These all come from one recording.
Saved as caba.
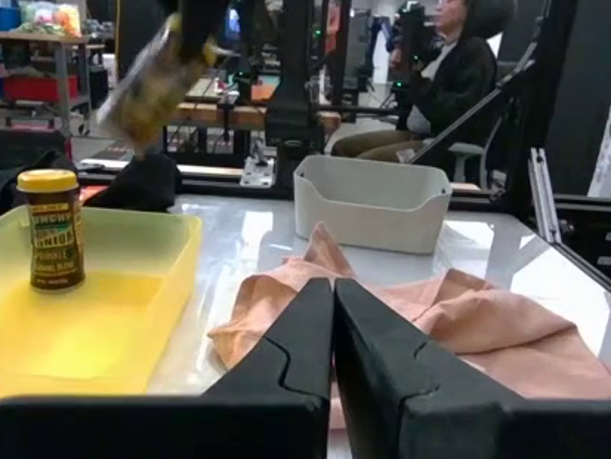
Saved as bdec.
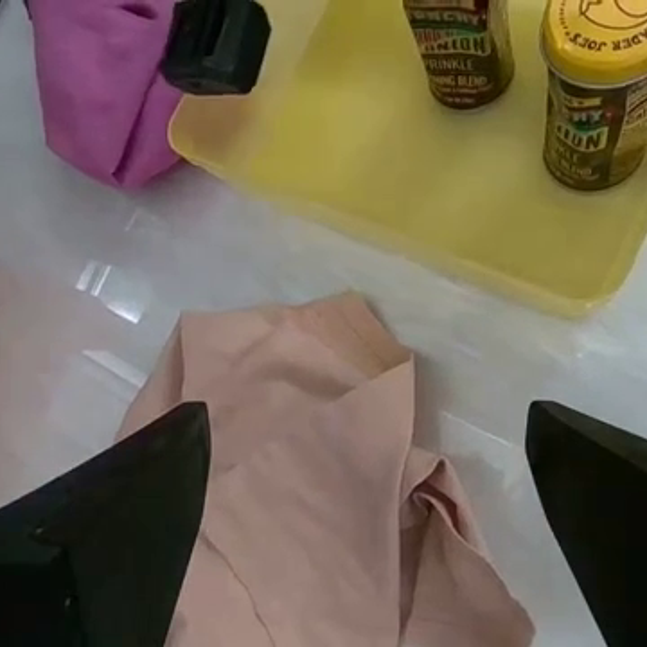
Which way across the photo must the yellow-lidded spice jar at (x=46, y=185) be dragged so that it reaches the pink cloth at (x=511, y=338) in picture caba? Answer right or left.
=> Right.
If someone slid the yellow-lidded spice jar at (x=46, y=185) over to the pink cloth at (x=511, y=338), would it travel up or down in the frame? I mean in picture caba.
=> Down.
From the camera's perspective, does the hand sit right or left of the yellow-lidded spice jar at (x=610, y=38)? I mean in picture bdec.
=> Left.
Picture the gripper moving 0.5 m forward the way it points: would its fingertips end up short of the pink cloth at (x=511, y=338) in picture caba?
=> No.
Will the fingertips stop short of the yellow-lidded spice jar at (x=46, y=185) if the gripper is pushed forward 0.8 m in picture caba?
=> No.
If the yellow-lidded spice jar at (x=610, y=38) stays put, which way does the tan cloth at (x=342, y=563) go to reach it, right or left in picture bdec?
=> Right.
